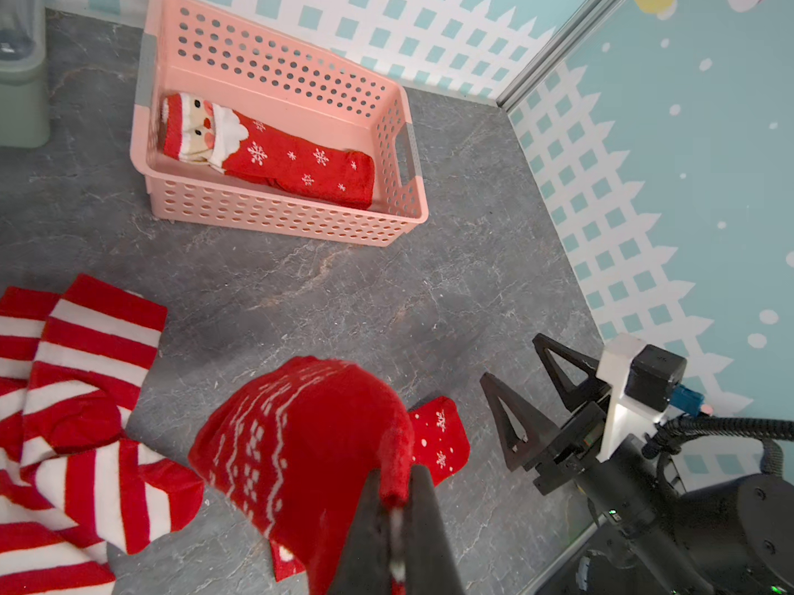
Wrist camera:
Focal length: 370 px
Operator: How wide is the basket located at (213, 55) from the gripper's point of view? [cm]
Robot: 30.3 cm
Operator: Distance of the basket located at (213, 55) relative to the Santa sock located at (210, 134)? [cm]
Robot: 9.9 cm
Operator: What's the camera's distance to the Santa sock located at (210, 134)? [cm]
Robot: 40.4 cm
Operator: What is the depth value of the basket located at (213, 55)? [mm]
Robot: 430 mm
